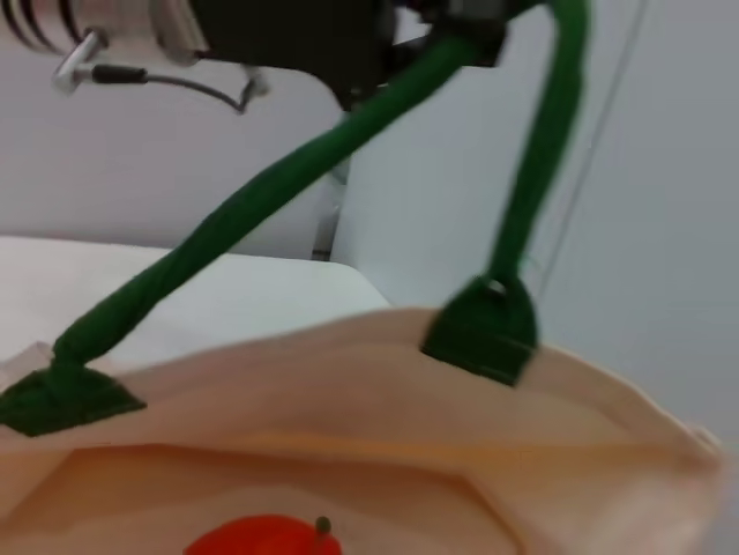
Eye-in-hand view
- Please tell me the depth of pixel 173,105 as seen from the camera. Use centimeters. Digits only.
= 75.7
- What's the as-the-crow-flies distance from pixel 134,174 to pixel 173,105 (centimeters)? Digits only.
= 8.6
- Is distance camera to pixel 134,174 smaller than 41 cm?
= No
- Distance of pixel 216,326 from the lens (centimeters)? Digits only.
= 61.3
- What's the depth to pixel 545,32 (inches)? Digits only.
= 21.8
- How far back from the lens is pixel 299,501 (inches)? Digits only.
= 15.6
